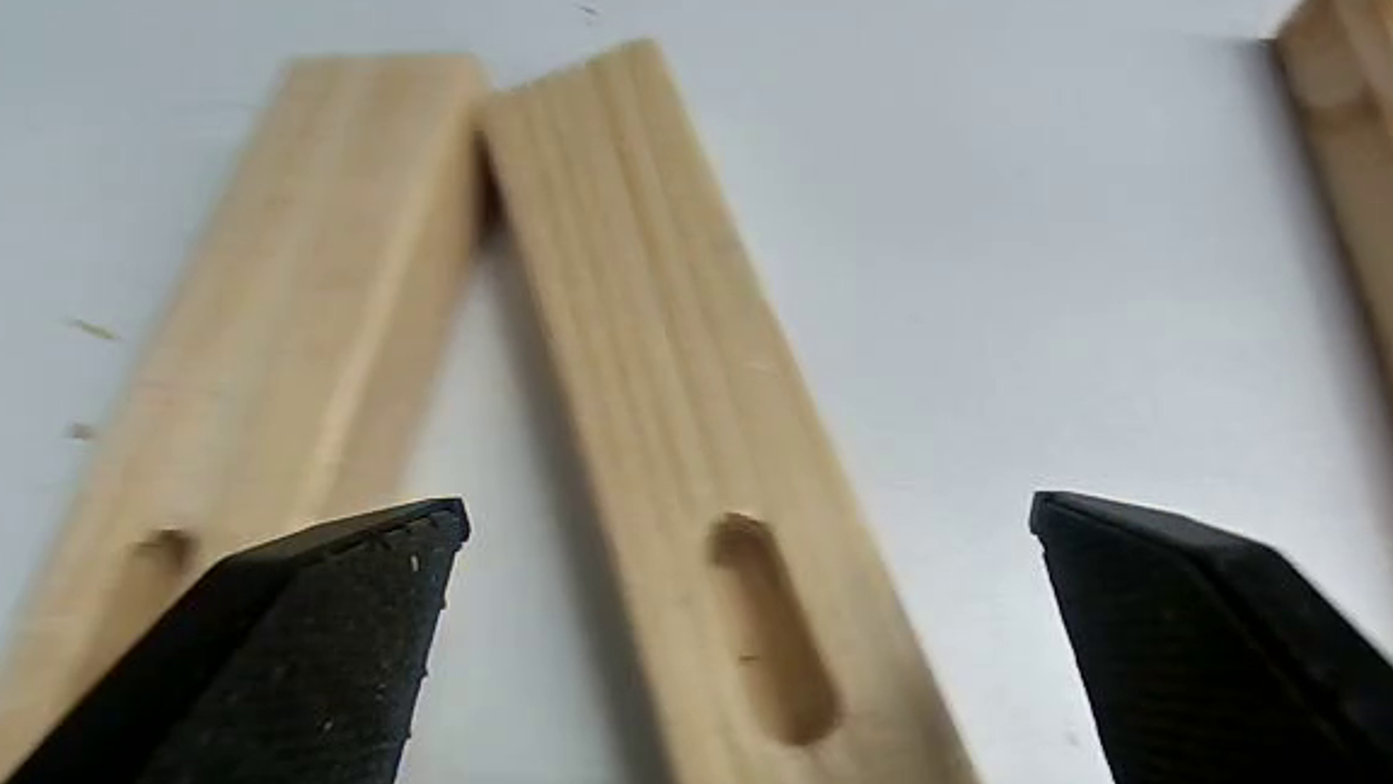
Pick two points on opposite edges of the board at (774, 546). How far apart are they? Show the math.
True size ~ 3.7 cm
Opposite edges: (625, 611), (858, 510)
Size in pixels = sqrt((858 - 625)**2 + (611 - 510)**2) = 254 px
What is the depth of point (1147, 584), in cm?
7.3
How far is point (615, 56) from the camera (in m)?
0.154
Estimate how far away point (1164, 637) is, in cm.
7.0
